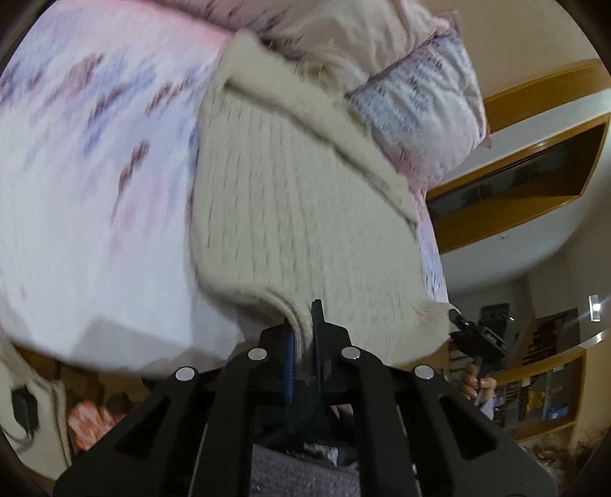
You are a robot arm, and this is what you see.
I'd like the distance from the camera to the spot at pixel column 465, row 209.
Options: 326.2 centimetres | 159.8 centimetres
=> 159.8 centimetres
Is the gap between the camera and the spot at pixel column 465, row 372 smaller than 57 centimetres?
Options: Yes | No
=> Yes
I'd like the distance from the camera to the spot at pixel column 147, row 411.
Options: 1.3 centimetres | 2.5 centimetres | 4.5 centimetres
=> 4.5 centimetres
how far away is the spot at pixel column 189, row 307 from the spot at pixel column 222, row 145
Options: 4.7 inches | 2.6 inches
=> 4.7 inches
